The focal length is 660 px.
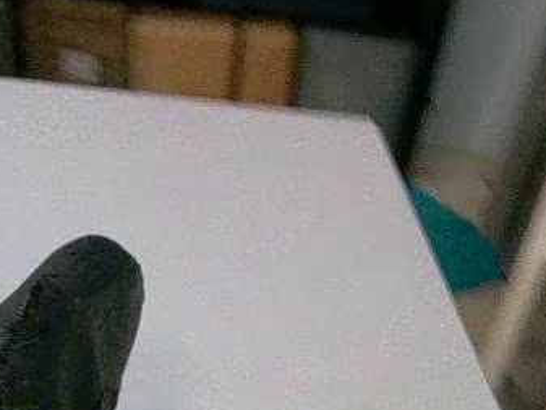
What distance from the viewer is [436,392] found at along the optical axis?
303 mm

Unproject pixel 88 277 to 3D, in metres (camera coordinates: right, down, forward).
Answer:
(-0.023, 0.009, 0.084)

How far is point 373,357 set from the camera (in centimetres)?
31.9

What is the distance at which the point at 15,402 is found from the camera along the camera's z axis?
6.5 centimetres

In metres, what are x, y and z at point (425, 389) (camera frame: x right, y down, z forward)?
(0.072, 0.087, 0.305)

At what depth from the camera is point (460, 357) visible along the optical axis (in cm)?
32.8

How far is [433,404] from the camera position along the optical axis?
11.69 inches

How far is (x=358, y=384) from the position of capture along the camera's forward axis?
30.1 cm

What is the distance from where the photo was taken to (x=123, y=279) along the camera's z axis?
0.303ft

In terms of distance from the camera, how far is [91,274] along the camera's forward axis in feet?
0.281

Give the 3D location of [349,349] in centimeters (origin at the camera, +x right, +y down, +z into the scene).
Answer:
(3.8, 7.1, 32.2)

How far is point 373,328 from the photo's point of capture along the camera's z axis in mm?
339
